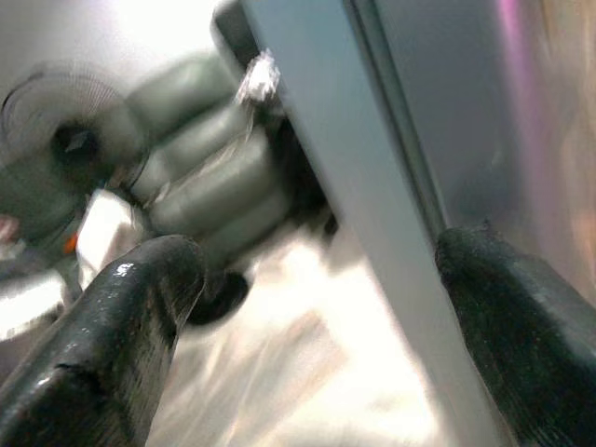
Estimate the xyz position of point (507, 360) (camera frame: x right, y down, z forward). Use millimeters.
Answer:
(41, 27, 71)

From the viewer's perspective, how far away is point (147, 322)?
0.071m

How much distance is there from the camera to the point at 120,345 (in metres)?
0.061

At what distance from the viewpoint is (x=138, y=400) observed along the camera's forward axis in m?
0.067

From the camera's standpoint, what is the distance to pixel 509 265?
0.236ft

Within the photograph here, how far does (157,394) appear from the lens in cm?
7.8

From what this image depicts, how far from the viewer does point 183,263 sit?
86 millimetres

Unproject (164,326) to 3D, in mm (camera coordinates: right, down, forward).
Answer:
(-28, 23, 79)

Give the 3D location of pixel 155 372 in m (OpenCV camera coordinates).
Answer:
(-0.028, 0.031, 0.075)

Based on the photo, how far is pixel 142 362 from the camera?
0.224 ft

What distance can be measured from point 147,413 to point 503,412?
69 millimetres

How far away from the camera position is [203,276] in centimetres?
9.8

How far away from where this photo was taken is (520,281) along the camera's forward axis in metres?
0.068

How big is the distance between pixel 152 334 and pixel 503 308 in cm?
6.8

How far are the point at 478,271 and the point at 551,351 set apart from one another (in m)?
0.022

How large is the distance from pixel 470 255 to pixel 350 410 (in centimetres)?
93.0
